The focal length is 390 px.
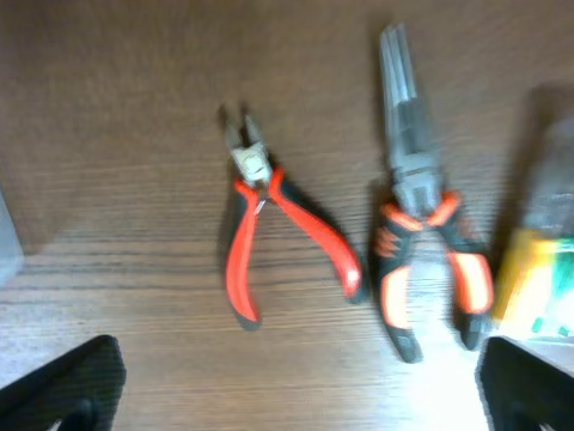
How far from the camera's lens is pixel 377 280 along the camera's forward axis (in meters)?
0.197

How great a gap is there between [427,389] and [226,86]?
20.9cm

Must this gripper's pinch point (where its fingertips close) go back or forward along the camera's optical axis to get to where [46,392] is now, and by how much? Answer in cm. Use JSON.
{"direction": "back", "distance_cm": 2.6}

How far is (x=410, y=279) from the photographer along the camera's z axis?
0.682ft

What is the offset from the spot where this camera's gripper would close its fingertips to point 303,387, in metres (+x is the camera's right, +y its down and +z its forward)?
(0.007, 0.070, 0.141)

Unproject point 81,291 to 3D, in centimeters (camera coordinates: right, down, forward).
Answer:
(-11.2, 4.2, 21.5)

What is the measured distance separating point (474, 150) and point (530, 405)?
0.442 feet

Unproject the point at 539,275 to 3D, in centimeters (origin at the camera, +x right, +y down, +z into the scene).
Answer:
(12.2, 2.9, 18.2)

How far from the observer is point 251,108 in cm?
17.8

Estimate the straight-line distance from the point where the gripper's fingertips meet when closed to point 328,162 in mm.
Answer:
111

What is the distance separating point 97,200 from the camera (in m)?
0.196

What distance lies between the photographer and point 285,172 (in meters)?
0.188

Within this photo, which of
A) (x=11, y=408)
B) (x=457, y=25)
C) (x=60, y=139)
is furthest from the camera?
(x=60, y=139)

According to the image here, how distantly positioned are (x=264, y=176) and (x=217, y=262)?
0.057 metres

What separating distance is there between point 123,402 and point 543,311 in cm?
24.8

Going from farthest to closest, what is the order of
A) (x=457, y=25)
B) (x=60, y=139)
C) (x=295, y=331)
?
1. (x=295, y=331)
2. (x=60, y=139)
3. (x=457, y=25)

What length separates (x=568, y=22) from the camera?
0.530 feet

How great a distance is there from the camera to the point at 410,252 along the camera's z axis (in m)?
0.202

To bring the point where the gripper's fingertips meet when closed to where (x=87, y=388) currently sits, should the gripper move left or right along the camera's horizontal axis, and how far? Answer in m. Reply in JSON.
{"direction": "left", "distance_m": 0.044}

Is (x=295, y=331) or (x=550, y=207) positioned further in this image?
(x=295, y=331)

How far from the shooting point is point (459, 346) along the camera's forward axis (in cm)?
22.3

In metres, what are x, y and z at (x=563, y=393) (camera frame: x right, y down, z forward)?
(0.048, 0.031, 0.065)

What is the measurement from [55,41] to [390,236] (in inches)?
6.82

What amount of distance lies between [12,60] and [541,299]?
0.897 feet

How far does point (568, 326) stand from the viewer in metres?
0.201

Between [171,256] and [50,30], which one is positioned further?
[171,256]

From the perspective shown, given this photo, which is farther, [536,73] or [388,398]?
[388,398]
